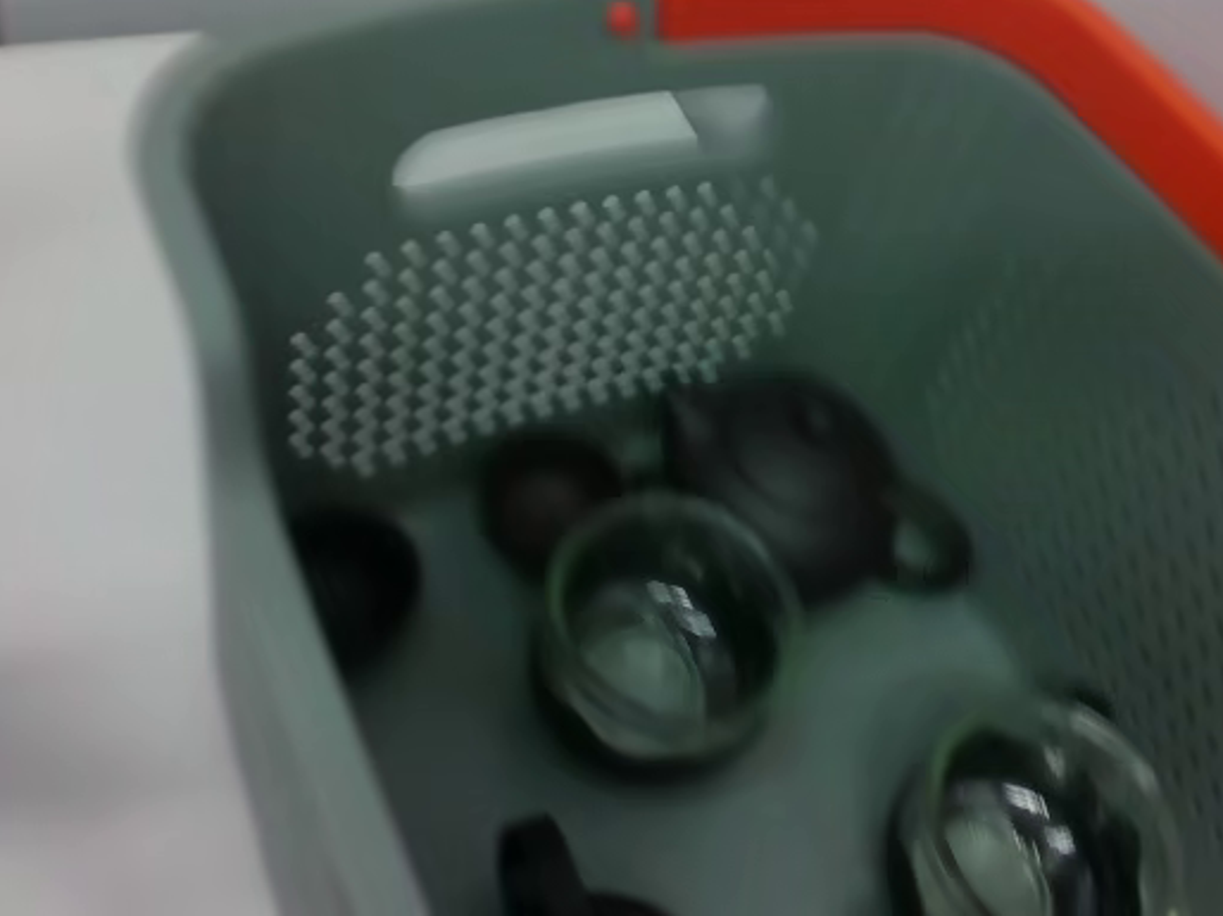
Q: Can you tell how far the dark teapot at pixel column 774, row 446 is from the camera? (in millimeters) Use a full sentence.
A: The range from the camera to the dark teapot at pixel column 774, row 446 is 458 mm.
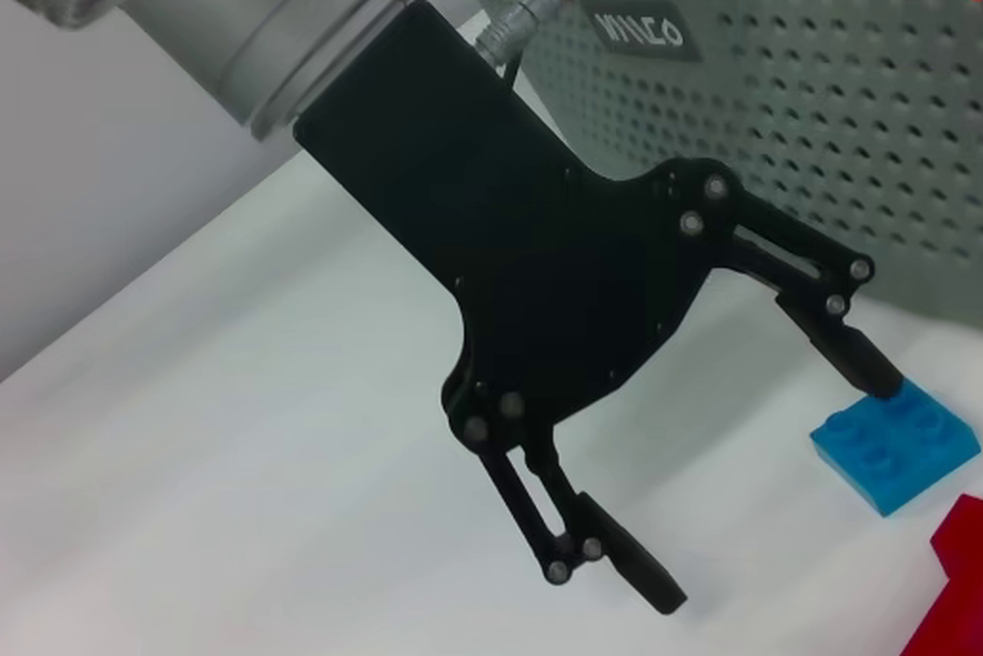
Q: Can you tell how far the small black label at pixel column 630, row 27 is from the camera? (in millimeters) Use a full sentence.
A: The range from the camera to the small black label at pixel column 630, row 27 is 352 mm.
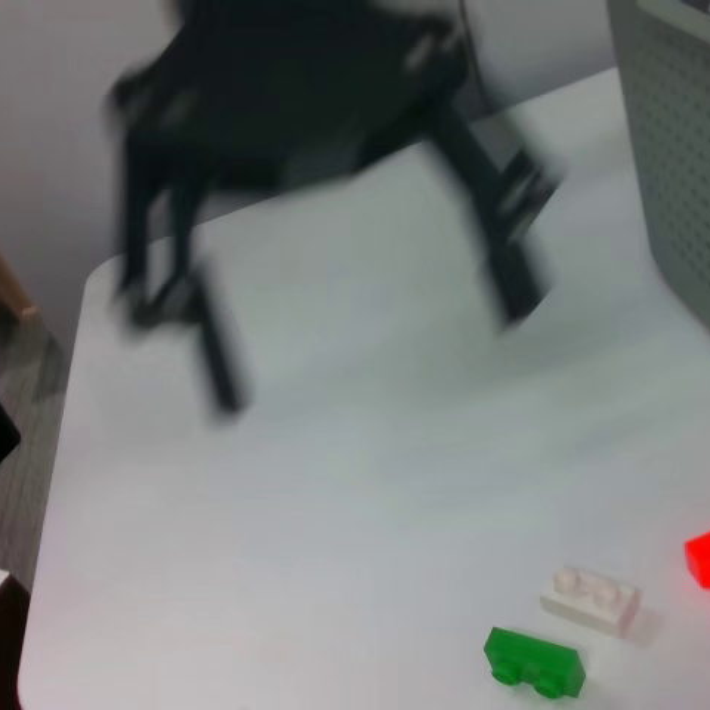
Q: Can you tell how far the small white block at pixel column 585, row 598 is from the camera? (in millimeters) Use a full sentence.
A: The range from the camera to the small white block at pixel column 585, row 598 is 317 mm.
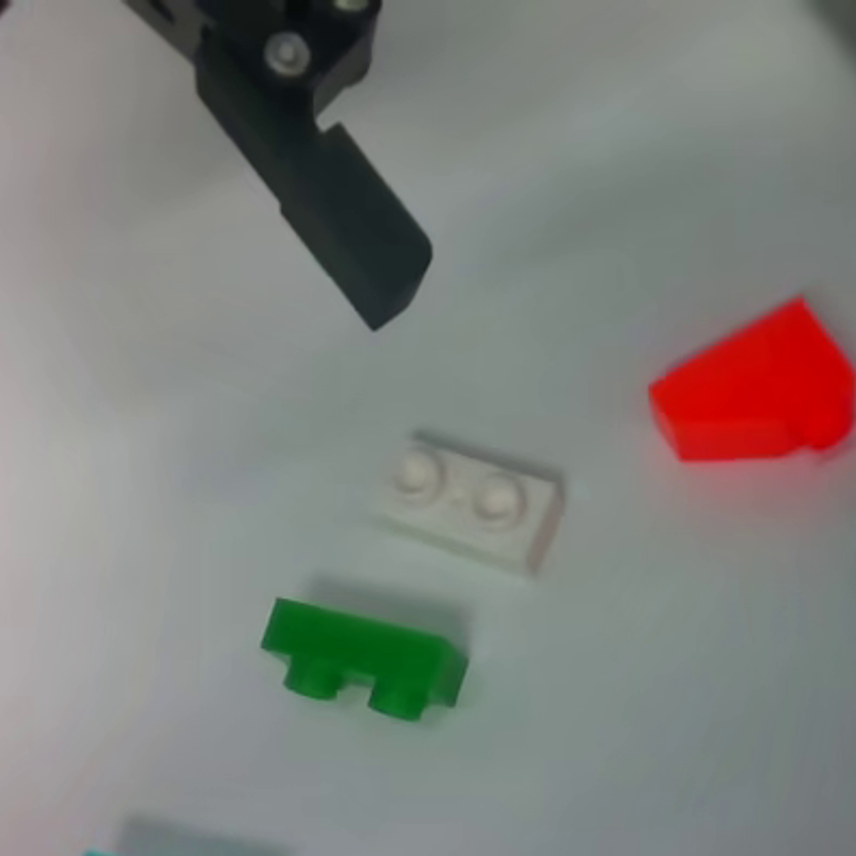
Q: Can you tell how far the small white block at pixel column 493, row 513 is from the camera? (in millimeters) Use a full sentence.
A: The range from the camera to the small white block at pixel column 493, row 513 is 230 mm.
